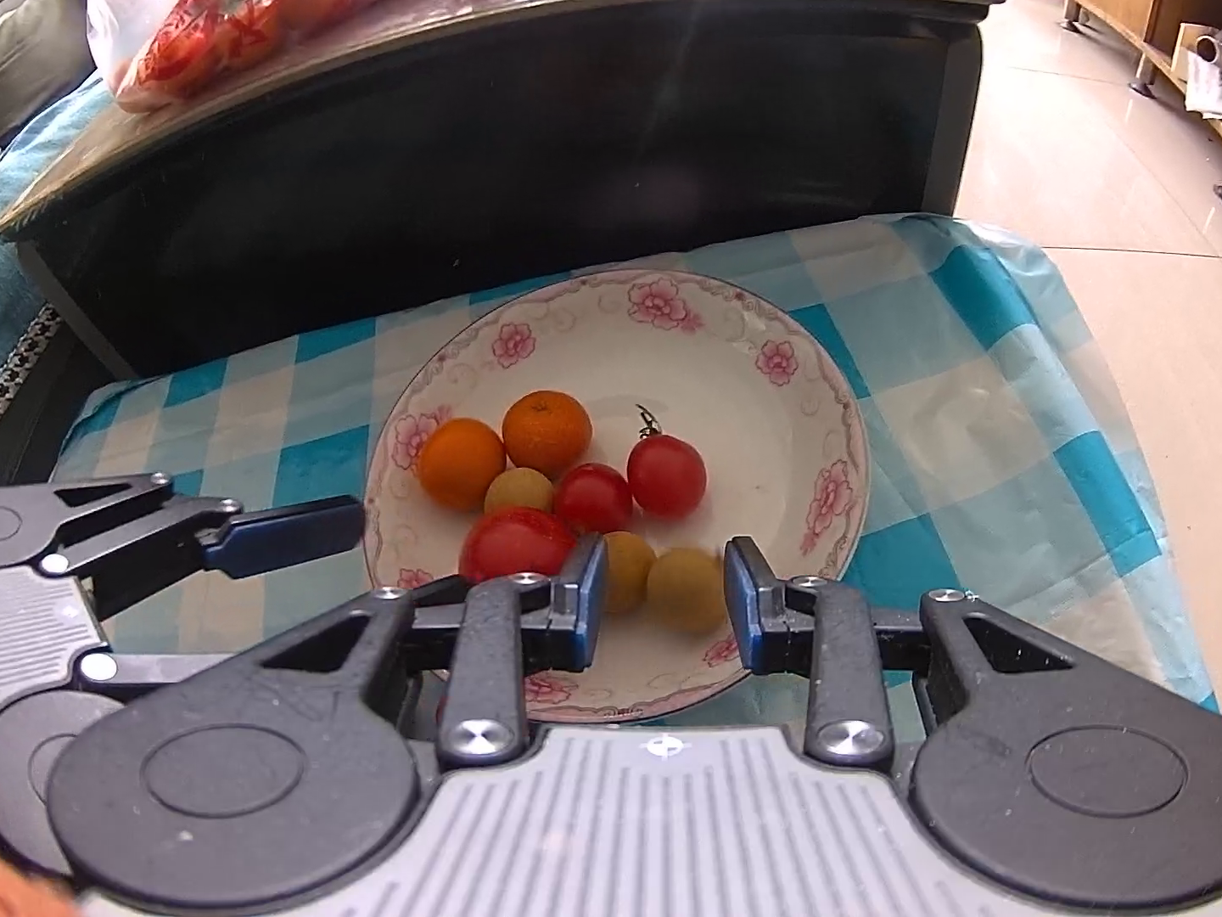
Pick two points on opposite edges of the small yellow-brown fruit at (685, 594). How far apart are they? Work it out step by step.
Actual span ≈ 2.7 cm
Opposite edges: (681, 547), (689, 632)
Span in pixels = sqrt((689 - 681)^2 + (632 - 547)^2) = 85 px
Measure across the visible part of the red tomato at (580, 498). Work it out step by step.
Actual span ≈ 2.7 cm
Opposite edges: (553, 498), (631, 498)
Span in pixels = 631 - 553 = 78 px
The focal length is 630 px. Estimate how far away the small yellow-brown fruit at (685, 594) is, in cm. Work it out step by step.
Distance = focal length * actual span / span in pixels = 630 * 2.7 / 85 = 20.0 cm
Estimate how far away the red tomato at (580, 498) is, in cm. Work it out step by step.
Distance = focal length * actual span / span in pixels = 630 * 2.7 / 78 = 21.8 cm
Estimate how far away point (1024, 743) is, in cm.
5.0
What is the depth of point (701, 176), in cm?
28.9
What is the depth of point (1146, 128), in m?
0.89
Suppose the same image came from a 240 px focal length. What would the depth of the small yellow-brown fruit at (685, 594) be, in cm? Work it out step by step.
Distance = focal length * actual span / span in pixels = 240 * 2.7 / 85 = 7.6 cm
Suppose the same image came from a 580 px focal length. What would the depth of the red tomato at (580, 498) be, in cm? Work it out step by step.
Distance = focal length * actual span / span in pixels = 580 * 2.7 / 78 = 20.1 cm
